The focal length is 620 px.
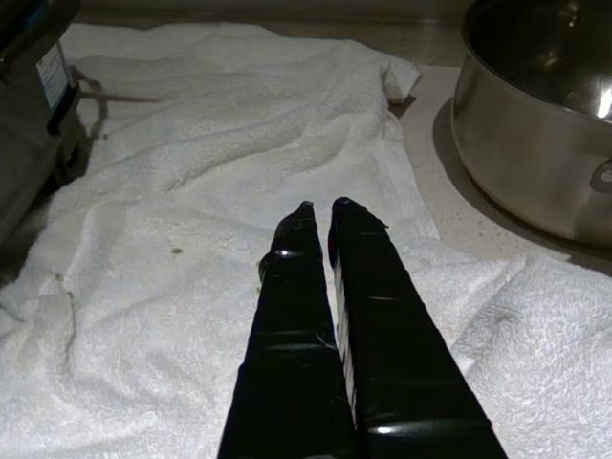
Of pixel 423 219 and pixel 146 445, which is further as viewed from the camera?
pixel 423 219

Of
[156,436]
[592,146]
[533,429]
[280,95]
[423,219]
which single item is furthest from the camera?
[280,95]

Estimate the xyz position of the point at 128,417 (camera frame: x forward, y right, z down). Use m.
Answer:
(0.331, -0.097, 0.103)

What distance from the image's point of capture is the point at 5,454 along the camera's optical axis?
0.317 metres

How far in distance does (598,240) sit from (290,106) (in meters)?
0.272

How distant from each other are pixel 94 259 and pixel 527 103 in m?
0.306

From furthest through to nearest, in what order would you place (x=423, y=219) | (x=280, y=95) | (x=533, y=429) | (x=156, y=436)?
(x=280, y=95), (x=423, y=219), (x=156, y=436), (x=533, y=429)

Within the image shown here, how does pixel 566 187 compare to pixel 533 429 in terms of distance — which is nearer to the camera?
pixel 533 429

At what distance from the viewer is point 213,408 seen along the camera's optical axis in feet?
1.115

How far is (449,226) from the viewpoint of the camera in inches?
18.41

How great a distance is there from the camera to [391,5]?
0.657 metres

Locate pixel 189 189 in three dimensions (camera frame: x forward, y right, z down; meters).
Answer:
(0.482, -0.091, -0.031)

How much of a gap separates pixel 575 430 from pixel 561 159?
19.0cm

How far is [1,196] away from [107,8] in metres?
0.378

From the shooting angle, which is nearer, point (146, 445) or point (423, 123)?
point (146, 445)

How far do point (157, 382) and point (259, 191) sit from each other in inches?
7.26

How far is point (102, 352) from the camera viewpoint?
36.5 cm

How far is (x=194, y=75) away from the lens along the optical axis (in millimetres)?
589

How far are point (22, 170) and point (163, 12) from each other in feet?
1.117

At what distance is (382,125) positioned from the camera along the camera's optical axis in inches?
21.37

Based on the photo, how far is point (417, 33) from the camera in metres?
0.659

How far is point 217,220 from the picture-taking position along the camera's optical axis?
448 mm

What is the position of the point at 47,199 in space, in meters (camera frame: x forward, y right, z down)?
(0.466, -0.198, -0.023)
